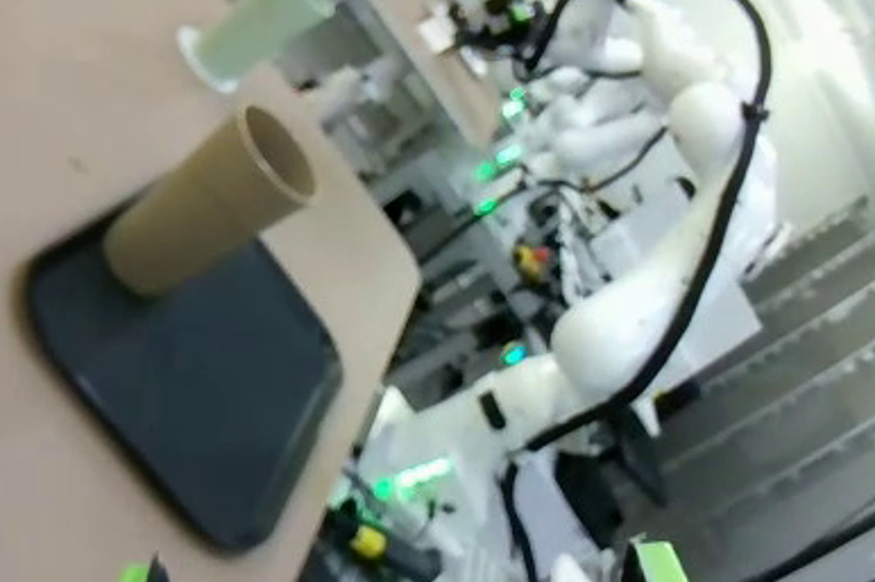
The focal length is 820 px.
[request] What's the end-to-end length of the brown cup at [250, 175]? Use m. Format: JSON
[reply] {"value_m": 0.17}
